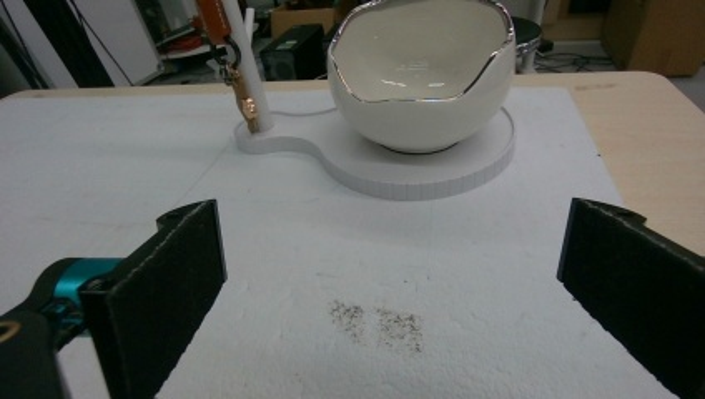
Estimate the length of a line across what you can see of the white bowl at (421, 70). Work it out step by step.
Actual size: about 12.2 cm
Edge pixels: (328, 76), (509, 76)
Apparent size = 509 - 328 = 181 px
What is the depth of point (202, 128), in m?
0.394
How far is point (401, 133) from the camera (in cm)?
24.6
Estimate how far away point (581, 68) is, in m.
1.879
